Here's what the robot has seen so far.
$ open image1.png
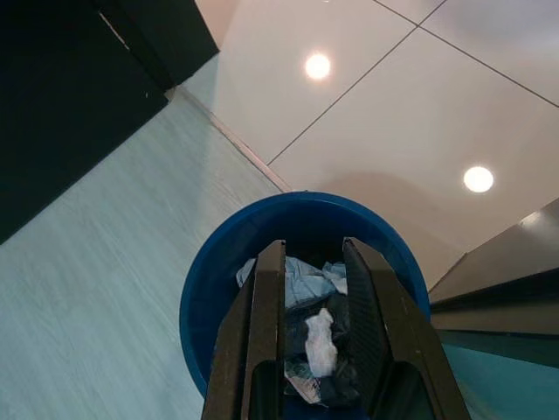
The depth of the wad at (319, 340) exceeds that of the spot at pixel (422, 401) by 372 millimetres.
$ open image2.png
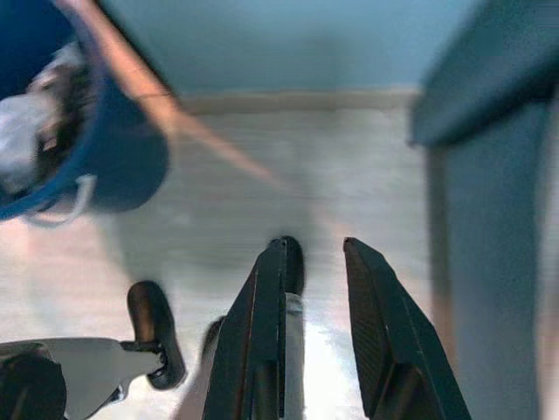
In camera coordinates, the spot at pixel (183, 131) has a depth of 678 millimetres.
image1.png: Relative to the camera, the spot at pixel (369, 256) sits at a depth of 95 millimetres.
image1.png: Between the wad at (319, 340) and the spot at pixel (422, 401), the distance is 395 millimetres.
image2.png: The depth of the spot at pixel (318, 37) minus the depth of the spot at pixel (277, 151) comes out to -191 millimetres.
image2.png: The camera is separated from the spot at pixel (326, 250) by 647 millimetres.
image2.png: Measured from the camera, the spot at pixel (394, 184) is 649 millimetres away.
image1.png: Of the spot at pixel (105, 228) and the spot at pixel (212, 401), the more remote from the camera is the spot at pixel (105, 228).
